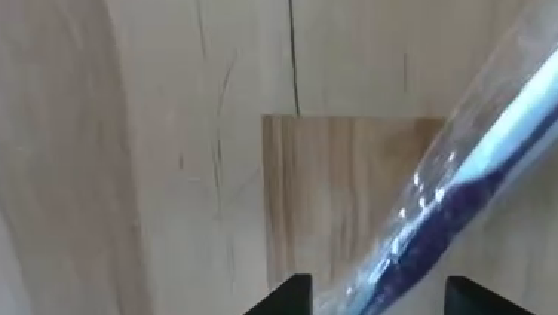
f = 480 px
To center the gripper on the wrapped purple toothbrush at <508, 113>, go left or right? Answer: I'd say right.
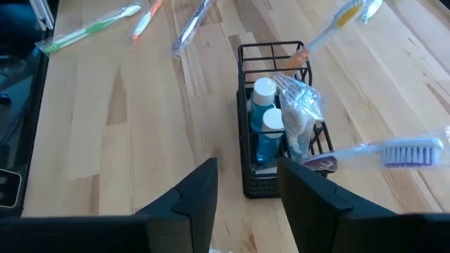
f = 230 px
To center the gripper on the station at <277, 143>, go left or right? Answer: I'd say right.
